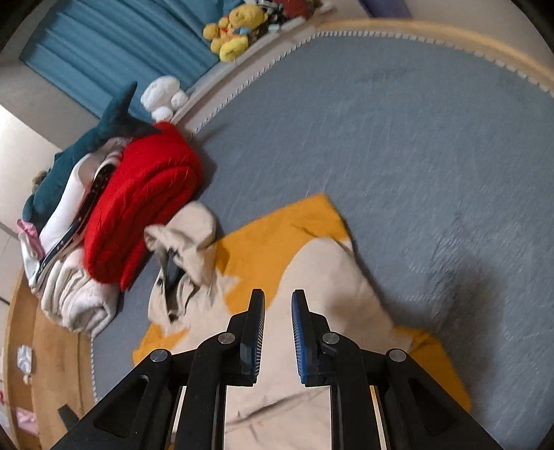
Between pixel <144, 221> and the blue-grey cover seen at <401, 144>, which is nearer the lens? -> The blue-grey cover seen at <401, 144> is closer.
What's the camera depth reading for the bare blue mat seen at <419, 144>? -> 291 mm.
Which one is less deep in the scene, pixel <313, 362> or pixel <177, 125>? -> Pixel <313, 362> is closest.
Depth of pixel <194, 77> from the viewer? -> The camera is 1325 mm from pixel <194, 77>.
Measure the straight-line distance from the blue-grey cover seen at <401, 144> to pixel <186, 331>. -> Just about 517 mm.
